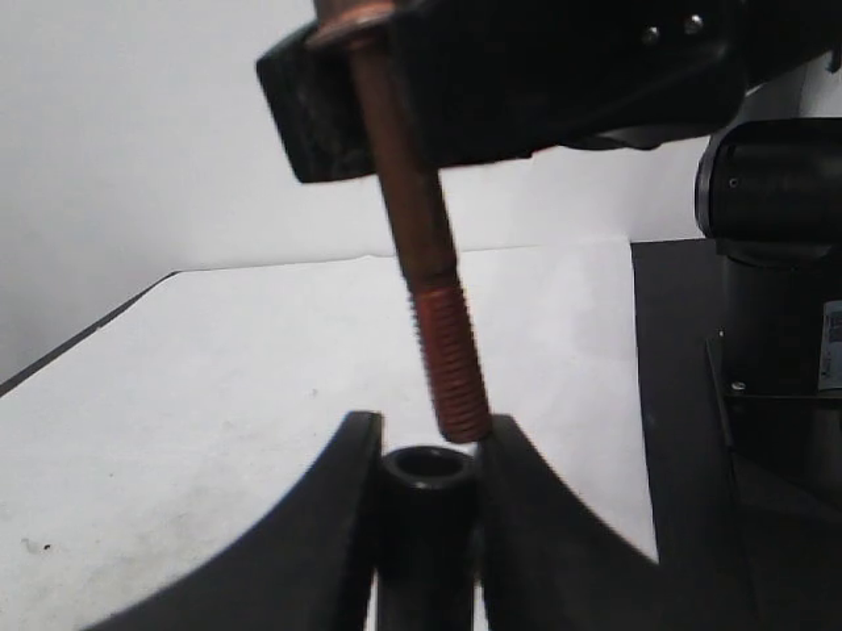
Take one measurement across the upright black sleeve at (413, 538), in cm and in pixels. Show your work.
Real size ≈ 1.5 cm
Edges: (380, 537), (473, 540)
Size in pixels = √((473 - 380)² + (540 - 537)²) = 93 px
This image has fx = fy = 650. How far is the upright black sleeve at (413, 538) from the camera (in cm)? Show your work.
Distance from the camera = focal length × real size / size in pixels = 650 × 1.5 / 93 = 10.5 cm
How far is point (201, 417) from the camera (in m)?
0.536
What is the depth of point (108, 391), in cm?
61.0
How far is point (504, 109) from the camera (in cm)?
9.5
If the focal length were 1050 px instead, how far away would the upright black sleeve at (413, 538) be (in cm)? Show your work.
Distance from the camera = focal length × real size / size in pixels = 1050 × 1.5 / 93 = 16.9 cm
